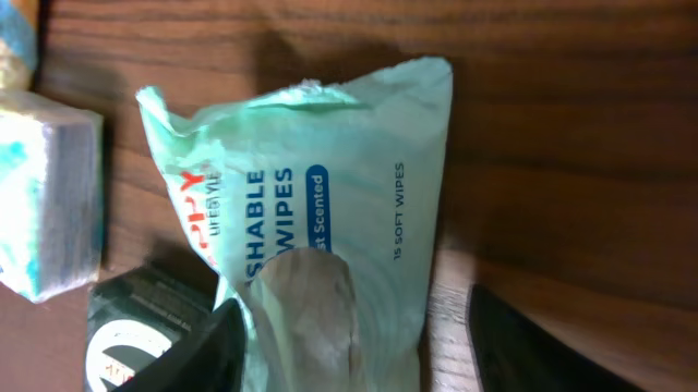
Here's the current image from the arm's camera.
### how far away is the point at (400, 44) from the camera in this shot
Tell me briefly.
Somewhere near 9.6 cm.

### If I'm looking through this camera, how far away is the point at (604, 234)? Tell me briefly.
Roughly 8.7 cm from the viewpoint.

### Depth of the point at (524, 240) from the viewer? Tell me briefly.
Roughly 9.4 cm from the viewpoint.

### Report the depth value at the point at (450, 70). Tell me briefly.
8.7 cm, roughly.

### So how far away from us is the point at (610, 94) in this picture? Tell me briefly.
8.2 cm from the camera.

